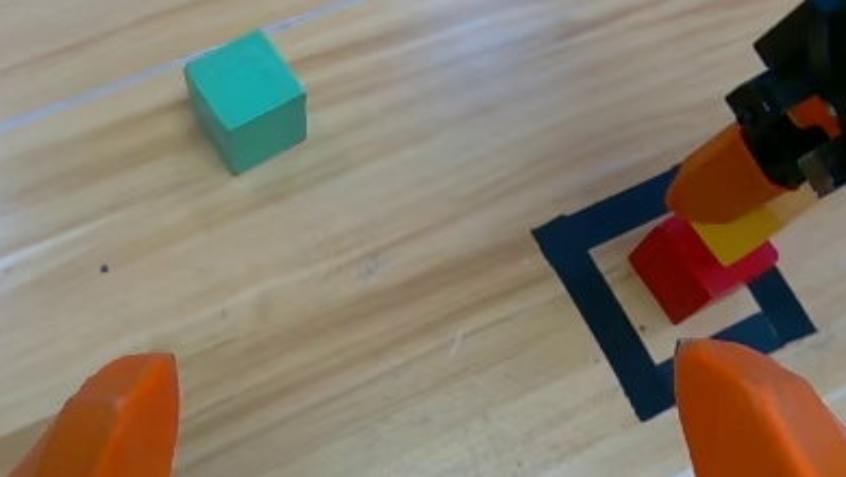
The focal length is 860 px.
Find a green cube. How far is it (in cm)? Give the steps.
Pixel: (244, 90)
Edge pixels: (222, 47), (278, 153)
Apparent span = sqrt((278 - 222)^2 + (153 - 47)^2) = 120 px
Physical span: about 5.3 cm
Depth = focal length * physical span / apparent span = 860 * 5.3 / 120 = 38.0 cm
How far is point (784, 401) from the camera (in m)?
0.111
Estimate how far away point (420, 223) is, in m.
0.407
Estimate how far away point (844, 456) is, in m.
0.102
